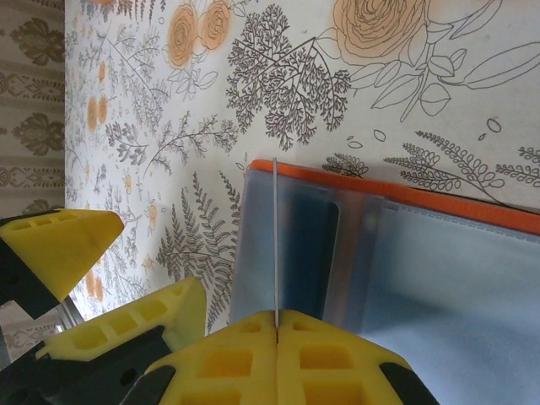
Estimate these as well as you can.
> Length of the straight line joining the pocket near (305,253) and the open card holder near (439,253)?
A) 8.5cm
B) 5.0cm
B
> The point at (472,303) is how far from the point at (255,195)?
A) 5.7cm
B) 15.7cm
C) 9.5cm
C
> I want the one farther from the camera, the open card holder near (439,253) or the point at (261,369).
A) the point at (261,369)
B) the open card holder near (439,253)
B
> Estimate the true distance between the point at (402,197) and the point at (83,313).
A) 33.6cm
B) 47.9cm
B
